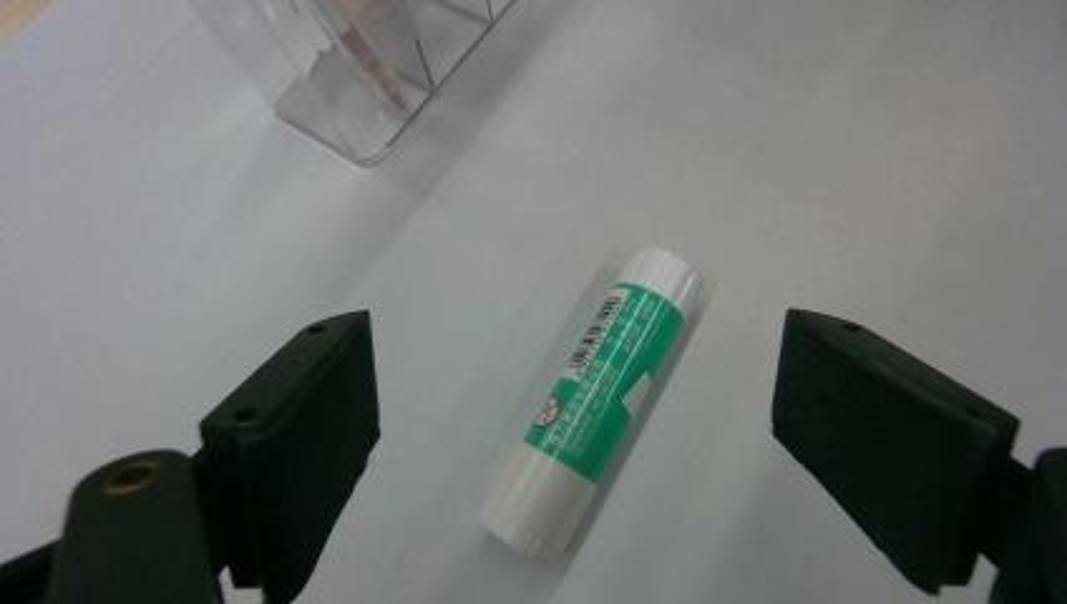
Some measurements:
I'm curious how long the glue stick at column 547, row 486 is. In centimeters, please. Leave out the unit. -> 10
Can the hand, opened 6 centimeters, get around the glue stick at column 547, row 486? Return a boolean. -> True
